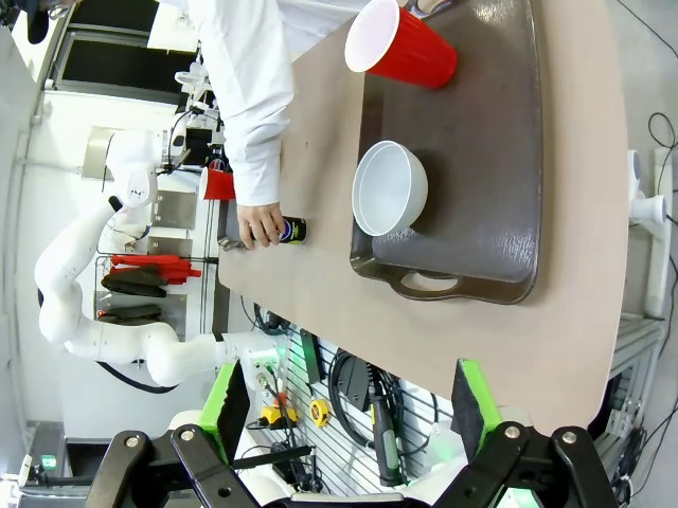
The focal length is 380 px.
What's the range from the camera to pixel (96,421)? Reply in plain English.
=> The z-distance from the camera to pixel (96,421) is 3975 mm.
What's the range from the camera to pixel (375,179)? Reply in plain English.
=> The z-distance from the camera to pixel (375,179) is 486 mm.
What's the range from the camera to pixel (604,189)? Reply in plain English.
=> The z-distance from the camera to pixel (604,189) is 270 mm.
